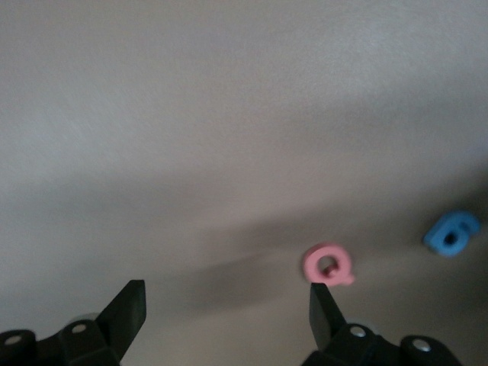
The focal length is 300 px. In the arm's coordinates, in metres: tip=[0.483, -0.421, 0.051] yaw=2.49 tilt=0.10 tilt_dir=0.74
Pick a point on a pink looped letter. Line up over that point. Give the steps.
Pink looped letter: pixel (329, 264)
Going straight down, the gripper lands at: (233, 255)
Gap right in the image ≈ 0.072 m
Gap up in the image ≈ -0.008 m
Image right, in the arm's axes = (cos(yaw), sin(yaw)) = (cos(2.49), sin(2.49)) = (-0.795, 0.606)
Image up, in the arm's axes = (-sin(yaw), cos(yaw)) = (-0.606, -0.795)
Move = gap right * image right + gap up * image up = 0.072 * (-0.795, 0.606) + (-0.008) * (-0.606, -0.795) = (-0.052, 0.050) m
Goal = tip + move = (0.483, -0.421) + (-0.052, 0.050) = (0.431, -0.371) m
Length of the move = sqrt((-0.052)^2 + 0.050^2) = 0.072 m
Lined up already (within 0.02 m)? 0.072 >= 0.02, so no
